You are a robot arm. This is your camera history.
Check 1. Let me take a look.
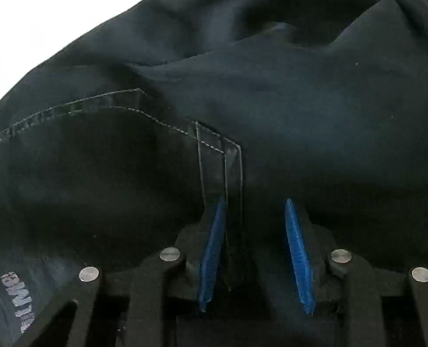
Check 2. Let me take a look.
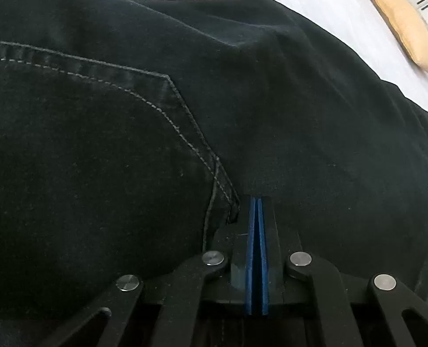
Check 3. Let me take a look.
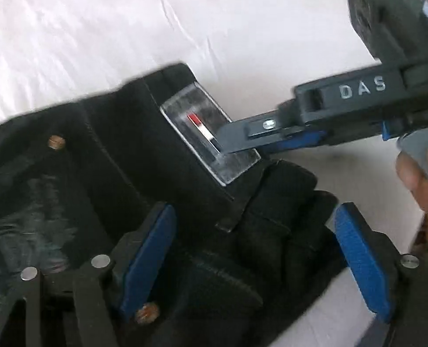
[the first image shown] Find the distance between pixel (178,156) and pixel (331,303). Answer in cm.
The vector from pixel (178,156) to pixel (331,303) has a length of 9.8 centimetres.

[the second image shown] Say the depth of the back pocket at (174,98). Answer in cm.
Seen from the camera, the back pocket at (174,98) lies at a depth of 11.4 centimetres.

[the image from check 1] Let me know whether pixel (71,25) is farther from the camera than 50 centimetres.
no

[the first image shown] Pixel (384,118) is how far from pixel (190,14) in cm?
Going straight from pixel (190,14) to pixel (384,118) covers 14.4 centimetres.

